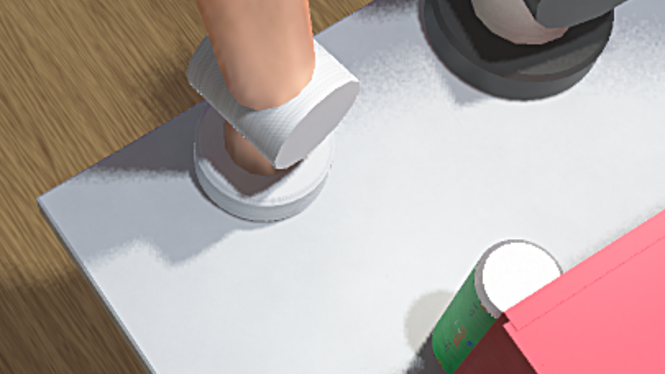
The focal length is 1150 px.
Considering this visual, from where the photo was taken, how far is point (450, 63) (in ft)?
2.809

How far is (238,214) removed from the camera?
2.596 feet

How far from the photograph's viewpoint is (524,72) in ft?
2.729

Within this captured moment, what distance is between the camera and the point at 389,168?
32.59 inches

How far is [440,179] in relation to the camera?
829 mm

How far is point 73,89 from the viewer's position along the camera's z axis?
5.651 ft

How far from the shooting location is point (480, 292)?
65.7 centimetres

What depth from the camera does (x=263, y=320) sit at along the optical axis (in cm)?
77.2

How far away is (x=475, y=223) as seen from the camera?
2.684 ft
